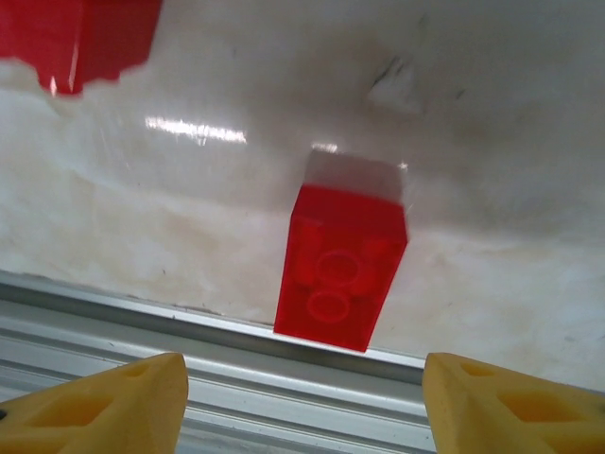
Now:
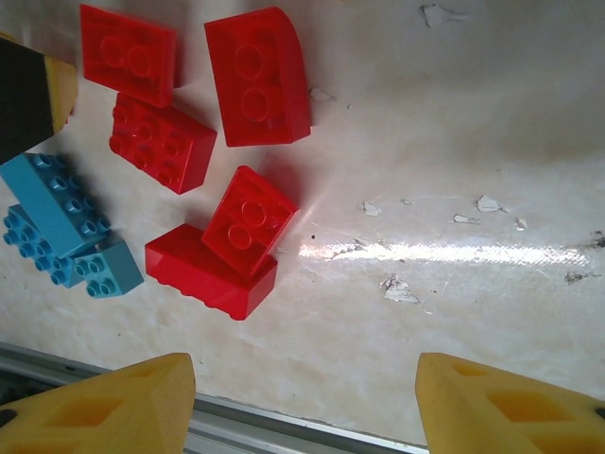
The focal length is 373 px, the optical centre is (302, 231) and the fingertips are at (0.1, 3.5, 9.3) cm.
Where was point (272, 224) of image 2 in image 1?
out of view
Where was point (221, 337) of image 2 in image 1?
[29, 165]
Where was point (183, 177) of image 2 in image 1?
out of view
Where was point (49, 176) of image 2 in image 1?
out of view
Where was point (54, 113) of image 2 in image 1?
out of view
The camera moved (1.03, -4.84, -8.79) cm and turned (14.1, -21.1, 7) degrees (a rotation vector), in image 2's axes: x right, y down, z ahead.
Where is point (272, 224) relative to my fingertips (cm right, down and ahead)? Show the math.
Same point in image 1: out of view, so can't triangulate
Estimated depth: about 16.5 cm
Right of the camera = (x - centre x) * depth / focal length = (272 - 302) * 16.5 / 373 = -1.3 cm
Down from the camera = (y - centre y) * depth / focal length = (224 - 231) * 16.5 / 373 = -0.3 cm
From the fingertips = (right, down, depth) - fingertips = (-1.3, -0.3, 16.5) - (0.1, 3.5, 9.3) = (-1.4, -3.8, 7.2) cm
Is that point where the fingertips would close? no
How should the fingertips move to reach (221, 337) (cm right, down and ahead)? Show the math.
Same point in image 1: (29, 165)
Lens distortion: small
Corrected for the turn = (29, 165) rotated by (-14.1, 21.1, -7) degrees = (202, 282)
Disparity in y = 282 - 337 = -55 px
Pixels from centre = 282 - 231 = 51 px
Depth = (focal length * move down - pixels from centre * move ahead) / disparity = (373 * (-4.84) - 51 * (-8.79)) / (-55) = (-1805.32 - (-448.29)) / (-55) = -1357.03 / (-55) = 24.7 cm
Right of the camera = (x - centre x) * depth / focal length = (221 - 302) * 24.7 / 373 = -5.4 cm
Down from the camera = (y - centre y) * depth / focal length = (337 - 231) * 24.7 / 373 = 7.0 cm
From the fingertips = (right, down, depth) - fingertips = (-5.4, 7.0, 24.7) - (0.1, 3.5, 9.3) = (-5.5, 3.5, 15.4) cm
Is that point where the fingertips would close? no
